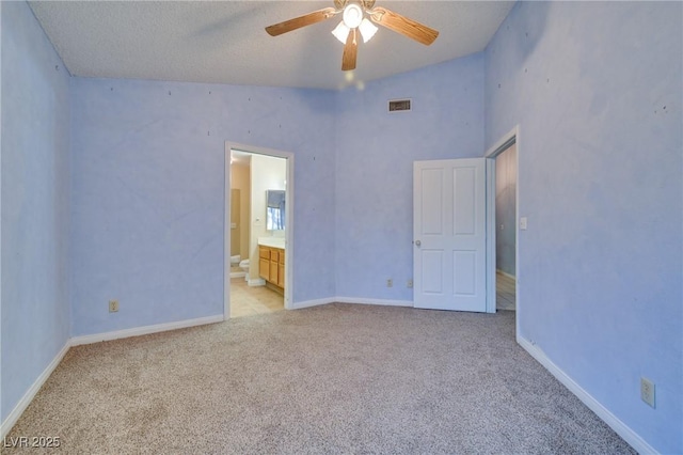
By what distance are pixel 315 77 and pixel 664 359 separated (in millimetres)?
3824

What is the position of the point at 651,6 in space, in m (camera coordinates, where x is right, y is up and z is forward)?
(1.43, 1.02, 1.46)

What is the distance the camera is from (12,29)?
188 centimetres

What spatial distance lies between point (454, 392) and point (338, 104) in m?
3.75

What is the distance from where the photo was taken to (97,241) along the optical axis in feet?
10.0

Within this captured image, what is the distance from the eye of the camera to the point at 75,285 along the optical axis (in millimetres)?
2963

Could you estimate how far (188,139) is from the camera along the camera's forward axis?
345 cm

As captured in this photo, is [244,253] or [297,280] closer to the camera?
[297,280]

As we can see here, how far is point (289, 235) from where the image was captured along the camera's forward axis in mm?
4078

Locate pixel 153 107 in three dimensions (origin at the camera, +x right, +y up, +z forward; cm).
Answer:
(-196, 125, 328)

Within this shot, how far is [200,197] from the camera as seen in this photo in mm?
3512

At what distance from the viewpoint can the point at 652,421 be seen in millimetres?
1457

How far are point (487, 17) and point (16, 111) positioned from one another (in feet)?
12.4

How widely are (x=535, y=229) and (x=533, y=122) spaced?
2.90 feet

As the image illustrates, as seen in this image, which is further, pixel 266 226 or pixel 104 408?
pixel 266 226

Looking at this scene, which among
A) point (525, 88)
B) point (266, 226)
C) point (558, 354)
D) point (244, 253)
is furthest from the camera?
point (244, 253)

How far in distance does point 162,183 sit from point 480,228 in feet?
12.0

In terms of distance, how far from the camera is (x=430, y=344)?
2.88m

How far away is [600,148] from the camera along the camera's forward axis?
1.81 m

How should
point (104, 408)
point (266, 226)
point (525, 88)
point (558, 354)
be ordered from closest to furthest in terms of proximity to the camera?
point (104, 408) < point (558, 354) < point (525, 88) < point (266, 226)

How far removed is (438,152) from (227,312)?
10.7 feet

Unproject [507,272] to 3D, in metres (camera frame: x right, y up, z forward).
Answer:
(3.58, -0.98, 6.80)
